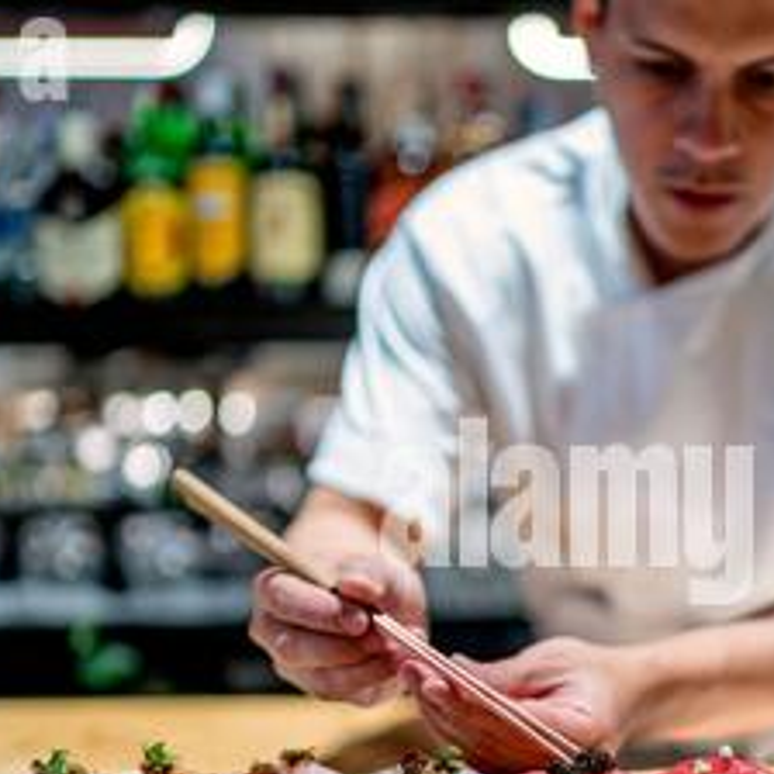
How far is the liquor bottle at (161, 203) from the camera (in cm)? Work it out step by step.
Endpoints: (164, 82), (154, 297)
Real size ~ 37.4 cm
Size in the image = sqrt((164 - 154)**2 + (297 - 82)**2) = 215 px
Focal length ~ 1940 px
Distance = focal length * real size / size in the image = 1940 * 37.4 / 215 = 337.5 cm
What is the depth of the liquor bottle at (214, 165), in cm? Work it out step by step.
Endpoints: (218, 69), (216, 288)
Real size ~ 38.0 cm
Size in the image = sqrt((218 - 216)**2 + (288 - 69)**2) = 219 px
Distance = focal length * real size / size in the image = 1940 * 38.0 / 219 = 336.6 cm
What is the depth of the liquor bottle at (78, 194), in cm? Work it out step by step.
Endpoints: (78, 109), (77, 304)
Real size ~ 33.8 cm
Size in the image = sqrt((78 - 77)**2 + (304 - 109)**2) = 195 px
Distance = focal length * real size / size in the image = 1940 * 33.8 / 195 = 336.3 cm
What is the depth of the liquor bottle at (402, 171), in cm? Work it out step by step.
Endpoints: (430, 117), (367, 248)
Real size ~ 26.0 cm
Size in the image = sqrt((430 - 367)**2 + (248 - 117)**2) = 145 px
Distance = focal length * real size / size in the image = 1940 * 26.0 / 145 = 347.9 cm
